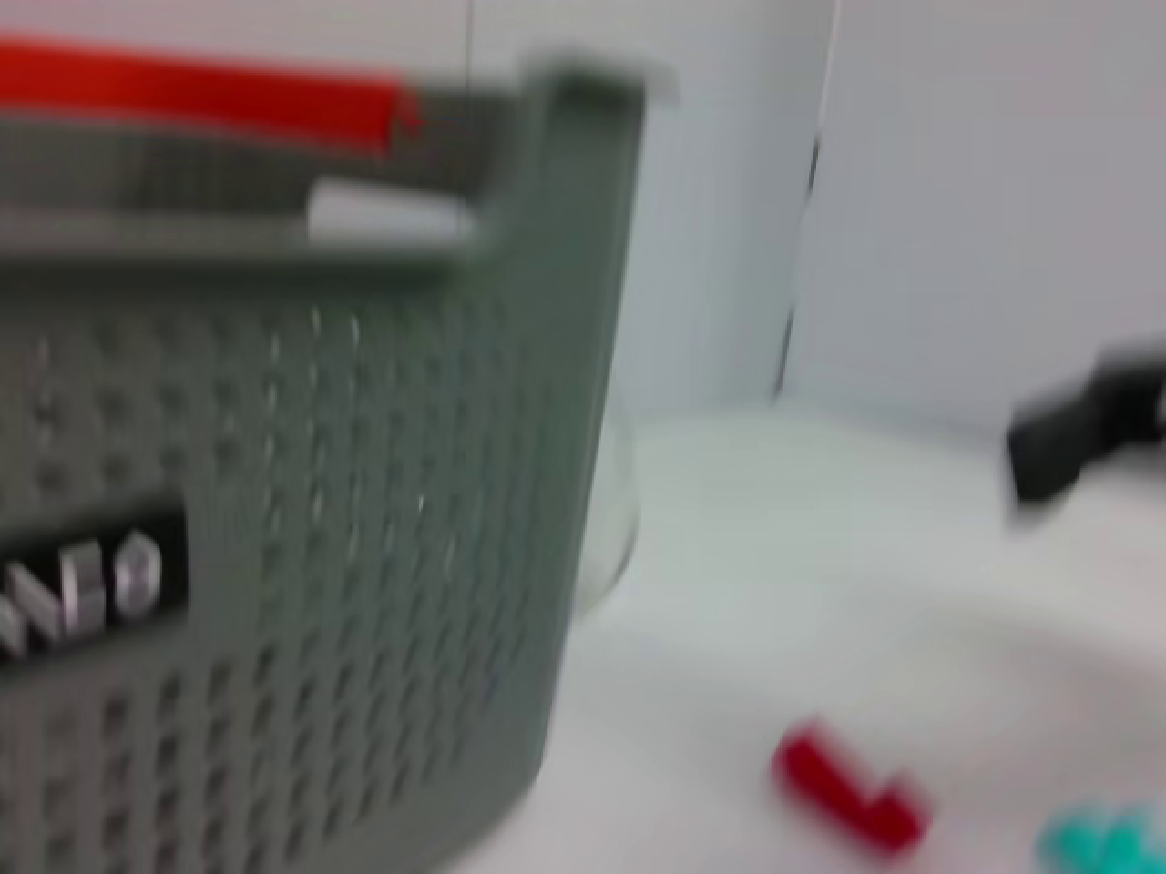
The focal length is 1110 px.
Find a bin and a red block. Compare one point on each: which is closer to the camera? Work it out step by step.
Bin: pixel (327, 547), depth ≈ 22.5 cm
Red block: pixel (849, 791), depth ≈ 33.8 cm
Comparison: 22.5 < 33.8
Closer: bin
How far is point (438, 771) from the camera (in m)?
0.274
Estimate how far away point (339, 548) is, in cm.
22.7
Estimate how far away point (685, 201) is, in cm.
78.0
